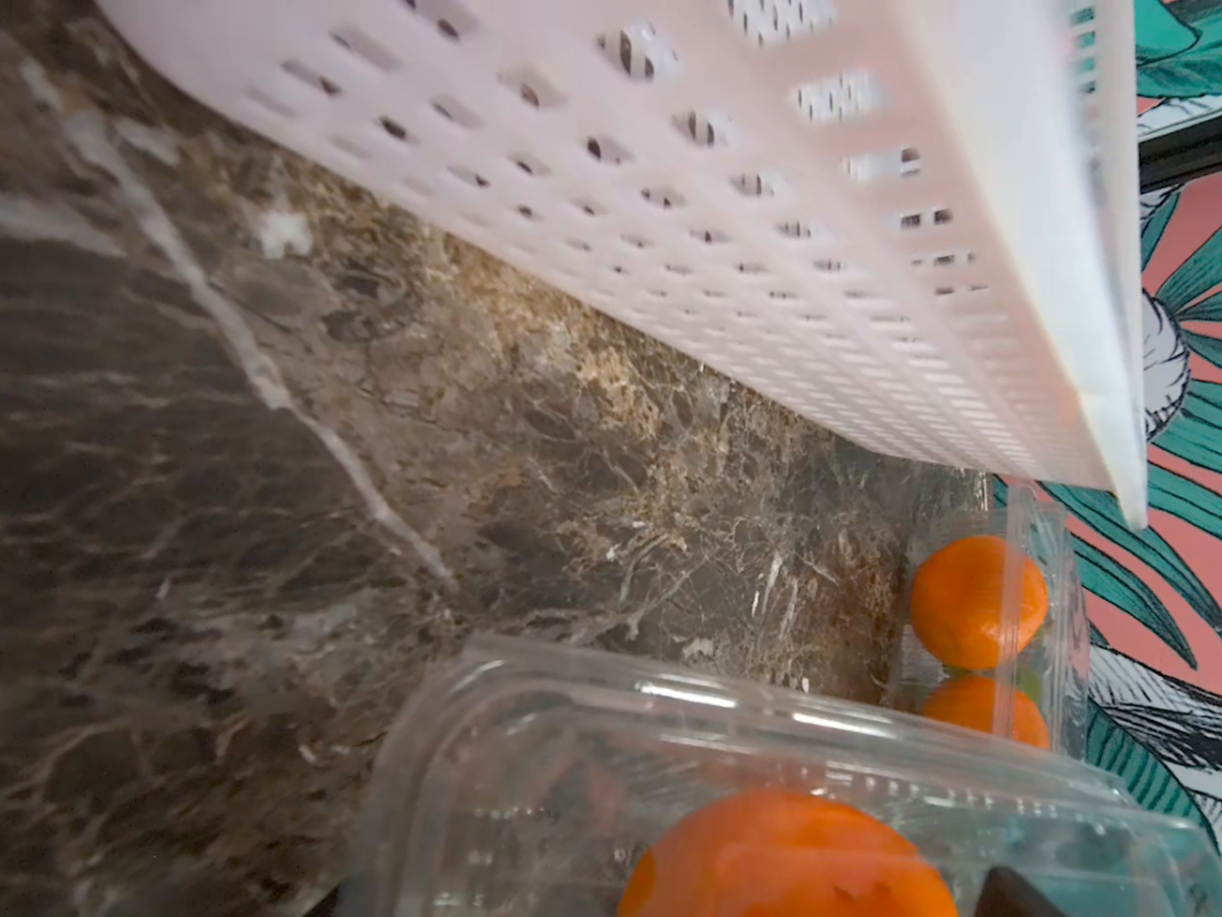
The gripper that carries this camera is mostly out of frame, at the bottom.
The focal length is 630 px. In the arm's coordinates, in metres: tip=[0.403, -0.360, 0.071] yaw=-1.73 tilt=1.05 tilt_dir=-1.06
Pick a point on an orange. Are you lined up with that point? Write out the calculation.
Orange: pixel (955, 607)
Spot straight below the gripper: (468, 835)
Offset right in the image ≈ 0.249 m
Offset up in the image ≈ 0.043 m
Image right, in the arm's axes = (cos(yaw), sin(yaw)) = (cos(-1.73), sin(-1.73)) = (-0.159, -0.987)
Image up, in the arm's axes = (-sin(yaw), cos(yaw)) = (0.987, -0.159)
Move = offset right × image right + offset up × image up = 0.249 × (-0.159, -0.987) + 0.043 × (0.987, -0.159) = (0.003, -0.253) m
Target = tip + move = (0.403, -0.360) + (0.003, -0.253) = (0.406, -0.613) m
Distance to move = √(0.003² + (-0.253)²) = 0.253 m
Lined up (within 0.02 m)? 0.253 ≥ 0.02, so no
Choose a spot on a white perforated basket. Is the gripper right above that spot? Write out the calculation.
White perforated basket: pixel (836, 189)
Spot straight below the gripper: (468, 835)
Offset right in the image ≈ -0.014 m (as if seen from straight overhead; perspective puts the point's pixel right of the landing spot)
Offset up in the image ≈ 0.086 m
Image right, in the arm's axes = (cos(yaw), sin(yaw)) = (cos(-1.73), sin(-1.73)) = (-0.159, -0.987)
Image up, in the arm's axes = (-sin(yaw), cos(yaw)) = (0.987, -0.159)
Move = offset right × image right + offset up × image up = -0.014 × (-0.159, -0.987) + 0.086 × (0.987, -0.159) = (0.087, 0.000) m
Target = tip + move = (0.403, -0.360) + (0.087, 0.000) = (0.490, -0.360) m
Distance to move = √(0.087² + 0.000²) = 0.087 m
Lined up (within 0.02 m)? 0.087 ≥ 0.02, so no
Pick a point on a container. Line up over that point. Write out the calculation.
Container: pixel (1023, 518)
Spot straight below the gripper: (468, 835)
Offset right in the image ≈ 0.265 m
Offset up in the image ≈ 0.083 m
Image right, in the arm's axes = (cos(yaw), sin(yaw)) = (cos(-1.73), sin(-1.73)) = (-0.159, -0.987)
Image up, in the arm's axes = (-sin(yaw), cos(yaw)) = (0.987, -0.159)
Move = offset right × image right + offset up × image up = 0.265 × (-0.159, -0.987) + 0.083 × (0.987, -0.159) = (0.040, -0.275) m
Target = tip + move = (0.403, -0.360) + (0.040, -0.275) = (0.443, -0.635) m
Distance to move = √(0.040² + (-0.275)²) = 0.278 m
Lined up to begin with (within 0.02 m)? 0.278 ≥ 0.02, so no
